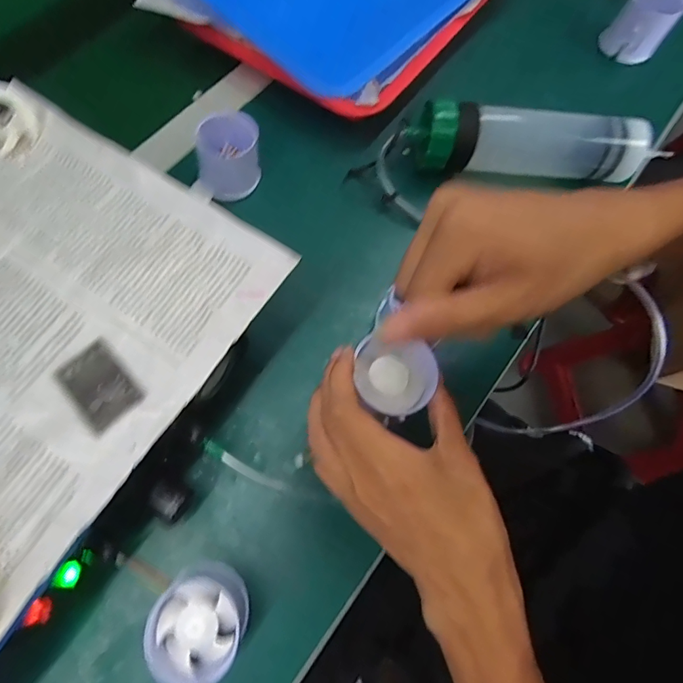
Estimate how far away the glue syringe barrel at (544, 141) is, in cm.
40.1
